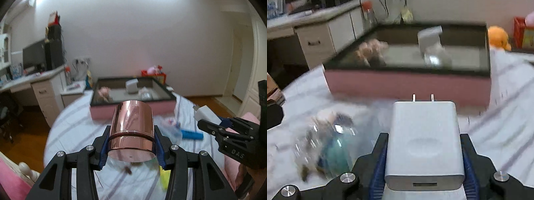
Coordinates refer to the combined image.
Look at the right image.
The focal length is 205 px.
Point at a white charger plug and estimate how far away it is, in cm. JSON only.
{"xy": [423, 146], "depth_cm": 9.7}
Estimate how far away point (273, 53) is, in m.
1.923
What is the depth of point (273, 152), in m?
0.225
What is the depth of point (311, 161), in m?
0.217
